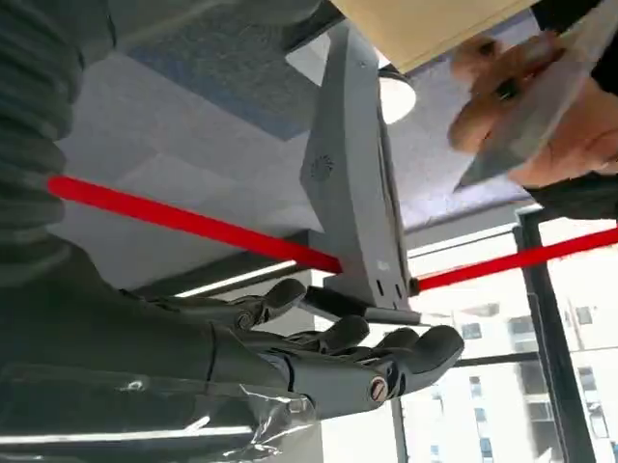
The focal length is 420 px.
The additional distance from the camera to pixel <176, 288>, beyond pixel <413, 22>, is 402.8 centimetres.
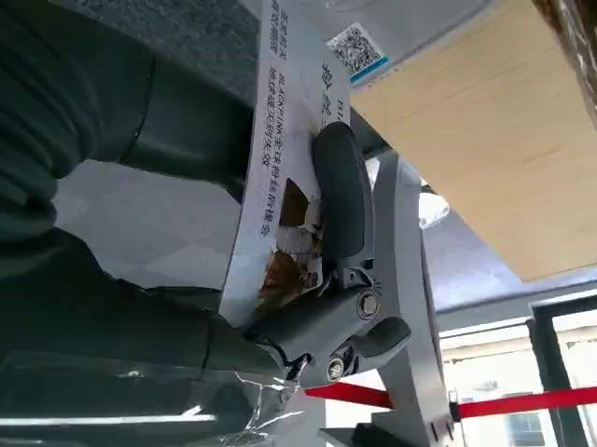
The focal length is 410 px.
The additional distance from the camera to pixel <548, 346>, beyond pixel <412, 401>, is 180.7 centimetres.
